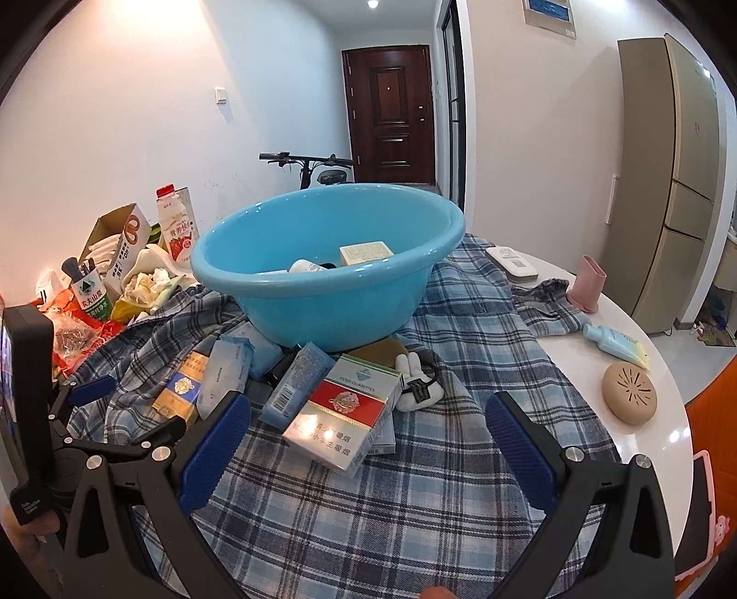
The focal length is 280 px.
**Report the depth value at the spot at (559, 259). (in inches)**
I'd say 58.1 inches.

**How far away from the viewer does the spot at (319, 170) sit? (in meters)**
2.292 meters, roughly.

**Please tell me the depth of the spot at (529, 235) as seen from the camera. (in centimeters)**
Approximately 143.8 centimeters.

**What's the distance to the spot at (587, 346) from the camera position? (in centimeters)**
Around 26.7 centimeters.

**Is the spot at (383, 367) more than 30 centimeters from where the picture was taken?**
No

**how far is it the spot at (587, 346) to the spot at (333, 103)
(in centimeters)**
I get 343.8 centimeters.

